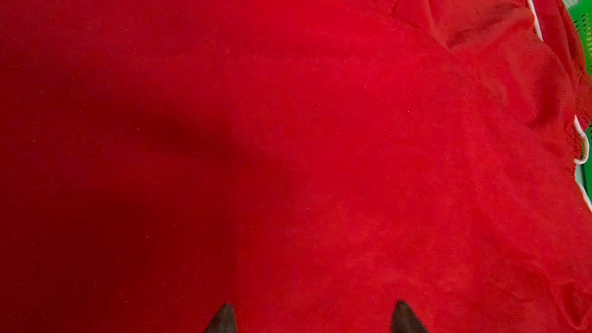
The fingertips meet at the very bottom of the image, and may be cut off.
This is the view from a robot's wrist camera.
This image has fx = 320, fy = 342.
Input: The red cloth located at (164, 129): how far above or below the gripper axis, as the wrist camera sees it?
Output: I'd say 3.3 cm up.
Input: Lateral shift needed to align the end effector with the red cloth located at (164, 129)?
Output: Around 5.7 cm to the left.
